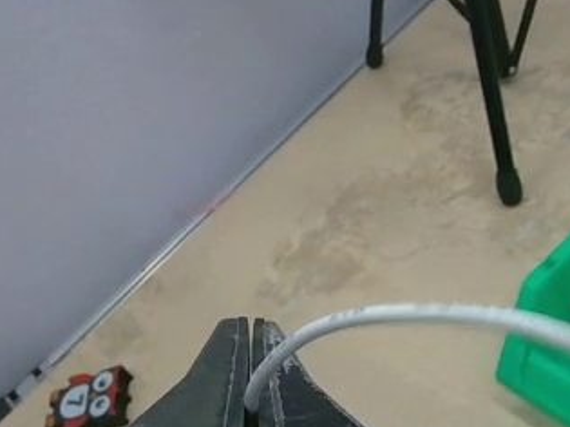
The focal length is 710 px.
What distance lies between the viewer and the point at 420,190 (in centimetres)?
59.2

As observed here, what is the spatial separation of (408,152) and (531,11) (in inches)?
5.96

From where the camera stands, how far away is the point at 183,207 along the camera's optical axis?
72.9 centimetres

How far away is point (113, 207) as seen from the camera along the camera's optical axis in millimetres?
679

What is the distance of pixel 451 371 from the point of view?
465mm

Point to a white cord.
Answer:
[418,313]

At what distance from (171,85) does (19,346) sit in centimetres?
28.6

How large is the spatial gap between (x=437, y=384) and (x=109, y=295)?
1.184ft

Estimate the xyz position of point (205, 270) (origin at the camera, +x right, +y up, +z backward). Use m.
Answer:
(-0.071, -0.051, -0.630)

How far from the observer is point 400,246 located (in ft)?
1.83

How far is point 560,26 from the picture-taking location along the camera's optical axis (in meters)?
0.67

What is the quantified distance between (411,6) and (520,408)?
528 millimetres

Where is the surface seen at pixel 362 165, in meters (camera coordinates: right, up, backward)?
(0.069, 0.042, -0.643)

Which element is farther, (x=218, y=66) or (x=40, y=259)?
(x=218, y=66)

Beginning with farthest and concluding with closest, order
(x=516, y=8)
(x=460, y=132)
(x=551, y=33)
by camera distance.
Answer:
(x=516, y=8), (x=551, y=33), (x=460, y=132)

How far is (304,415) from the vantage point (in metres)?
0.09

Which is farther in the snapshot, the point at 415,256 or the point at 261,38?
the point at 261,38

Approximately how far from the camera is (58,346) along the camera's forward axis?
67.4 cm
